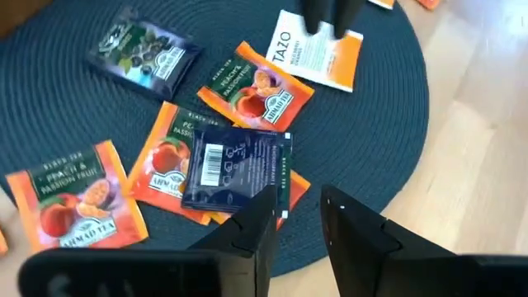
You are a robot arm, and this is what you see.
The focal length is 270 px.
- jaw tips to the dark blue tea packet at (235, 167) forward along the tool axis (inches): 3
- the dark blue tea packet at (235, 167) left-right relation to gripper: left
